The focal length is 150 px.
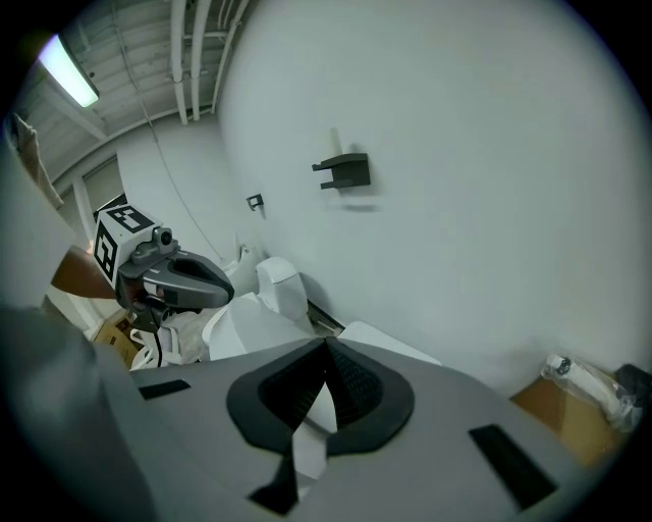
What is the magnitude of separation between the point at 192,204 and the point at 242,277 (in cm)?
134.9

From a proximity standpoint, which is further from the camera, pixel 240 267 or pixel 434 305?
pixel 240 267

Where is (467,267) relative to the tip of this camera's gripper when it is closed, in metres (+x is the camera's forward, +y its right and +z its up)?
(0.211, 0.371, 0.042)

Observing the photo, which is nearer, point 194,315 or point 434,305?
point 434,305

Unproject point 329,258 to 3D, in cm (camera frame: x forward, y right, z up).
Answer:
(82.6, 1.7, 2.6)

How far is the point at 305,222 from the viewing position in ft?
2.81

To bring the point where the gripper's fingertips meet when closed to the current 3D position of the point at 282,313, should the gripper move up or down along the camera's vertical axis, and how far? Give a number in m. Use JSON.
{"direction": "down", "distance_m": 0.247}

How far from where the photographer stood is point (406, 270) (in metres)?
0.48

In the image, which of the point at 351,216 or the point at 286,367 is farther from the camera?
the point at 351,216

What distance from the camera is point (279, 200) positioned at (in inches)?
38.65

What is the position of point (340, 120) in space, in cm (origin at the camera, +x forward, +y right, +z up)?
(38.9, 4.6, 45.7)

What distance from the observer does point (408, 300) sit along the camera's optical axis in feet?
1.72

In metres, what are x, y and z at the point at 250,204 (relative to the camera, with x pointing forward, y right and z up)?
(1.277, -0.697, 0.540)

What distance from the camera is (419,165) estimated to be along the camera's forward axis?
30.6 centimetres

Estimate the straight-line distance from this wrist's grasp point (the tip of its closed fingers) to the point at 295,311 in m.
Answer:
0.89

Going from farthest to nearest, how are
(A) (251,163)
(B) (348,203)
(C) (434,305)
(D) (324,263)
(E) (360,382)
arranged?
(A) (251,163), (D) (324,263), (B) (348,203), (C) (434,305), (E) (360,382)

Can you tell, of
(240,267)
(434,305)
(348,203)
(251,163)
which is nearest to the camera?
(434,305)

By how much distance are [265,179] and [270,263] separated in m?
0.64

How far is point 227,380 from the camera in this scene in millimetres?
48

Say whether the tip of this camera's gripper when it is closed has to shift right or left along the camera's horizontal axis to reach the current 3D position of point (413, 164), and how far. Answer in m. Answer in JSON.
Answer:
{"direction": "right", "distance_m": 0.223}

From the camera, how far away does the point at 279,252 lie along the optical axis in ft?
4.91

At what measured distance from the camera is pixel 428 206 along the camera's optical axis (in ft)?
1.11

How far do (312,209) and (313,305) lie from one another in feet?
3.11

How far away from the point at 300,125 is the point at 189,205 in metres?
2.12

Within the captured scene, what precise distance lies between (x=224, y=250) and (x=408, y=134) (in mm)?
2533

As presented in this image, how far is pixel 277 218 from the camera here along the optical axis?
1151 mm

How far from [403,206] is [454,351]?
0.55 m
